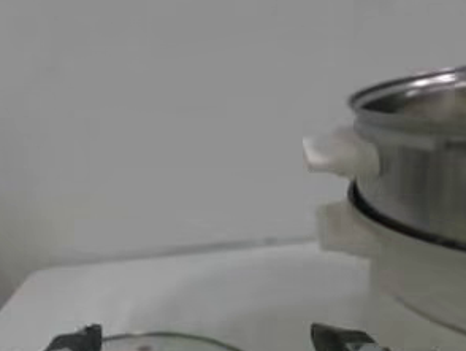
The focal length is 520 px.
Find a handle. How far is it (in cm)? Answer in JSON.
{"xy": [339, 153], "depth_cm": 33.8}
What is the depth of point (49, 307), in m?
0.635
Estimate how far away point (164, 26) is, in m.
0.644
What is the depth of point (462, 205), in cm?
27.5
